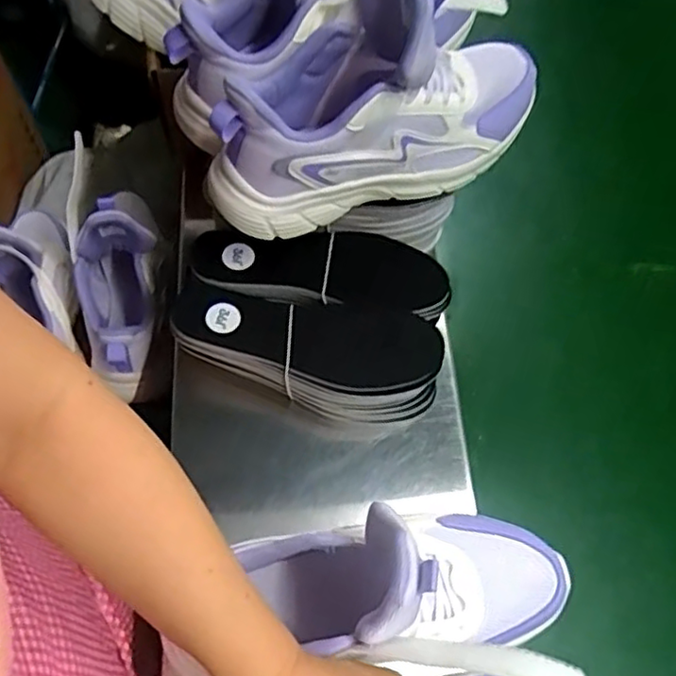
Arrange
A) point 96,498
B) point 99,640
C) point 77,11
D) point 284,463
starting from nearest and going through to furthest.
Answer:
point 96,498, point 99,640, point 284,463, point 77,11

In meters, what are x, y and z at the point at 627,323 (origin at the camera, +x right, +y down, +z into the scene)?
(0.271, -0.011, 0.645)

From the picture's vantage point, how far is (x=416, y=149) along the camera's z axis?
0.513 metres

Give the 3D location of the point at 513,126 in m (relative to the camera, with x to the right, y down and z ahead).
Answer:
(0.138, -0.167, 0.553)

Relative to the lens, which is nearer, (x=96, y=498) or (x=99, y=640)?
(x=96, y=498)

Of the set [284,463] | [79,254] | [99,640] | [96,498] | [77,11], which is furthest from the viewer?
[77,11]

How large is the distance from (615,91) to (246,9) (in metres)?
0.513

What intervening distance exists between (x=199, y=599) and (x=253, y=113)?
12.22 inches

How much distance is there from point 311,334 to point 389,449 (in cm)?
11.4

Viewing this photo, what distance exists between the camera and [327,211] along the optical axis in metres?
0.523

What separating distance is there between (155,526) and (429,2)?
0.359 meters

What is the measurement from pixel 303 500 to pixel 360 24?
354 millimetres

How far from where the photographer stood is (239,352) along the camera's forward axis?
0.504m

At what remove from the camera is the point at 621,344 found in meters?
0.635

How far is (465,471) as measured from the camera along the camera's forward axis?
527mm

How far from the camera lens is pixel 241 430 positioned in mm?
550

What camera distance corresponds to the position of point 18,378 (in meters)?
0.280

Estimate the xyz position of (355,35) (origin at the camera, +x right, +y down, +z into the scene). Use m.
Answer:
(0.011, -0.217, 0.492)

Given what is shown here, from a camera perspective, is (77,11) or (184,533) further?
(77,11)

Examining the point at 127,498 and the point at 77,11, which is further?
the point at 77,11

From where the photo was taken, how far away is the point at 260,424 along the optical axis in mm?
566

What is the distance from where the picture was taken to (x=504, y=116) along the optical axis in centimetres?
54.2

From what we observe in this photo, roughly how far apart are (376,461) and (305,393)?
0.262 feet
